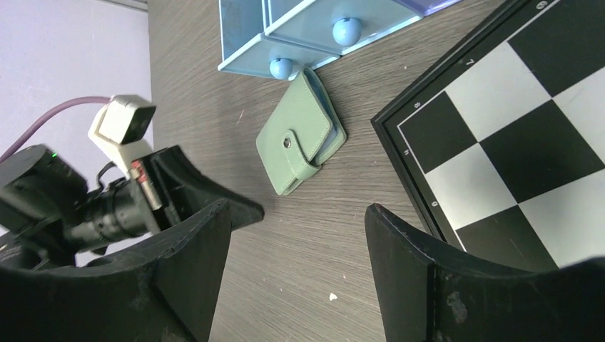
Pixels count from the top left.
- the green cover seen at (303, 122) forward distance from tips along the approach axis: 11.9 centimeters
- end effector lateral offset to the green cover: 0.2 centimeters to the right
